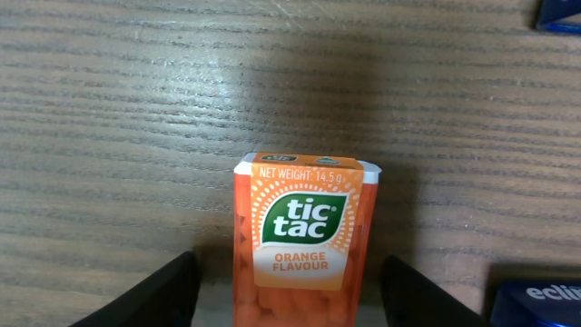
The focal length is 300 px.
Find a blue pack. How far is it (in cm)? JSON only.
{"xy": [536, 303], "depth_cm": 8.8}
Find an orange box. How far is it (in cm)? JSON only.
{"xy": [305, 194], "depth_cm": 7.3}
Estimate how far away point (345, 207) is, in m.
0.074
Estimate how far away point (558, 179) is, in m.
0.091
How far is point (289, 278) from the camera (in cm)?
7.7
